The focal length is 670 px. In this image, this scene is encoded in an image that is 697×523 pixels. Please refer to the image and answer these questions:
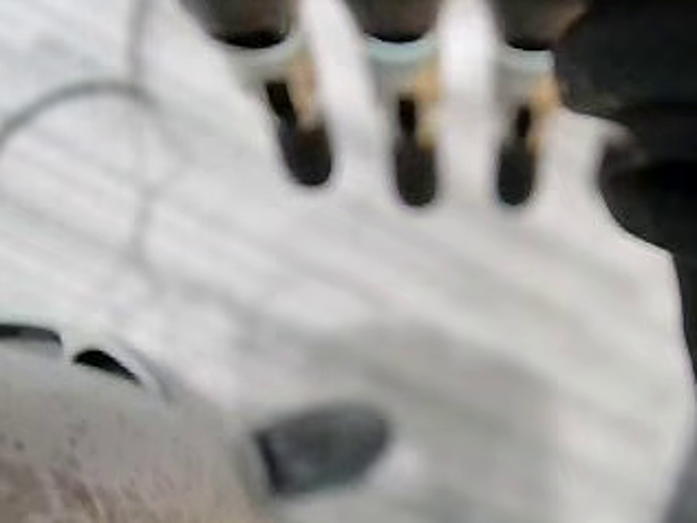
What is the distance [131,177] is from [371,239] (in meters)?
0.195

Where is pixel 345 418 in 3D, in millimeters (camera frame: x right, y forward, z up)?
(-2, 545, -129)

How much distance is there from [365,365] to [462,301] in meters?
0.105

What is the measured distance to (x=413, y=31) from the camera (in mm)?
131

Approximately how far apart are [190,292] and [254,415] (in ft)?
0.360

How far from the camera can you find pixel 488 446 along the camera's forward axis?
55.9 centimetres

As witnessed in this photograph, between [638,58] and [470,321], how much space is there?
0.538 meters

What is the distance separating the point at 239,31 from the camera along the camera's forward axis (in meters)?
0.128

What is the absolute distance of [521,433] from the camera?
0.566m

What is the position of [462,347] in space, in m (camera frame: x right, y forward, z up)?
(0.100, 0.576, -0.075)

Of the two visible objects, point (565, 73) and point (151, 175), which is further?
point (151, 175)

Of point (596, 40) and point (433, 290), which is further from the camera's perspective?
point (433, 290)

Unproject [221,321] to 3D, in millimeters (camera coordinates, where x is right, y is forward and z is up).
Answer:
(-99, 548, -48)

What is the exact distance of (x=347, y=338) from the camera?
0.562 m

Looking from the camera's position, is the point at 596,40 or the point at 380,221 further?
the point at 380,221

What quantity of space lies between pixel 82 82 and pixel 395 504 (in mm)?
417

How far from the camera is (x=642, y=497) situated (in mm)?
567

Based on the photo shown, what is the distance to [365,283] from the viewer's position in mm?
576

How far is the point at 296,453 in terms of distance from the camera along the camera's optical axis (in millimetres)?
533

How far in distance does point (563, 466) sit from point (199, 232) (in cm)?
37.0

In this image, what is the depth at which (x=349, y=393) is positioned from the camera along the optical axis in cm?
55.3
